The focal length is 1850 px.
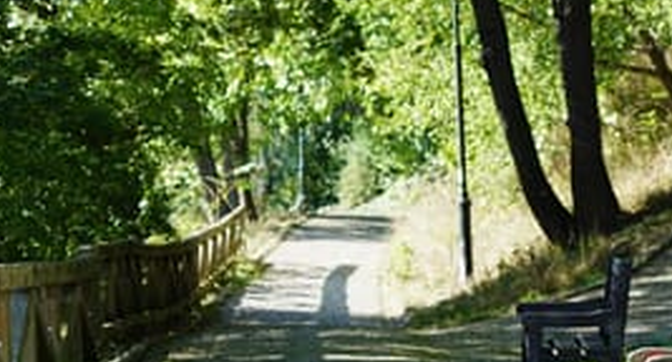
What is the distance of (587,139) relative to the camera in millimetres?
27329

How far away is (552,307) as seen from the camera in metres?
15.5

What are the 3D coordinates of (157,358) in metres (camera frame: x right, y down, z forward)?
(-2.13, 2.11, 21.91)

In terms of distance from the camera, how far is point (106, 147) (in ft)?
66.9

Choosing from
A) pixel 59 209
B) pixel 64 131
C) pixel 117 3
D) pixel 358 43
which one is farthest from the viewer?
pixel 358 43

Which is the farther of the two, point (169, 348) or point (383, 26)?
point (383, 26)

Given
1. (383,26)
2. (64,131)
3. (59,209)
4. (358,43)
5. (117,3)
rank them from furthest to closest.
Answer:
(383,26)
(358,43)
(117,3)
(59,209)
(64,131)

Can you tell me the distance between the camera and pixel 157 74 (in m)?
20.5

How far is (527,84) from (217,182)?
11.2m

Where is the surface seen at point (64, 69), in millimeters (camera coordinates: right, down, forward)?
(-2151, -887, 14587)

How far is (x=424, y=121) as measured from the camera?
3705cm

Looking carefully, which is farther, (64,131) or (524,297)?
(524,297)

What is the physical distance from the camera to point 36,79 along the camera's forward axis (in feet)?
46.7

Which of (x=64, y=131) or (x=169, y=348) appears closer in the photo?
(x=64, y=131)

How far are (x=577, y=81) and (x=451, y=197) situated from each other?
46.3 feet

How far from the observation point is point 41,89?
553 inches

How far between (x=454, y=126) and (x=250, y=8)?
32.3ft

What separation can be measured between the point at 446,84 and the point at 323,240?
14879 millimetres

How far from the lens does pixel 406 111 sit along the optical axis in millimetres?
37916

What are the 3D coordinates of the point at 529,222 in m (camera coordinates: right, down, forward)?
(3.46, 0.75, 33.35)

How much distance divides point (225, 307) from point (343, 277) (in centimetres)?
738

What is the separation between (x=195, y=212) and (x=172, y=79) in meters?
29.4

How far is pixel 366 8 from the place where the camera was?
35775mm
